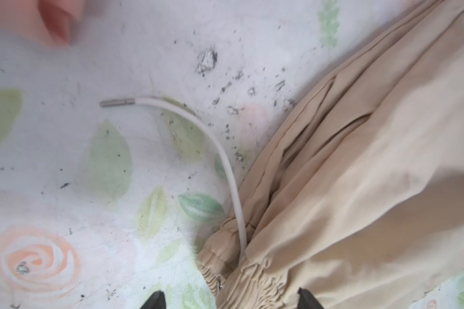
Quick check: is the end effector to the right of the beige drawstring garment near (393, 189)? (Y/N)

N

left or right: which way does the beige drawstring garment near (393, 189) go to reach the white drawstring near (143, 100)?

left

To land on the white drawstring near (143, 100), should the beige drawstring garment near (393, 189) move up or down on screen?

up

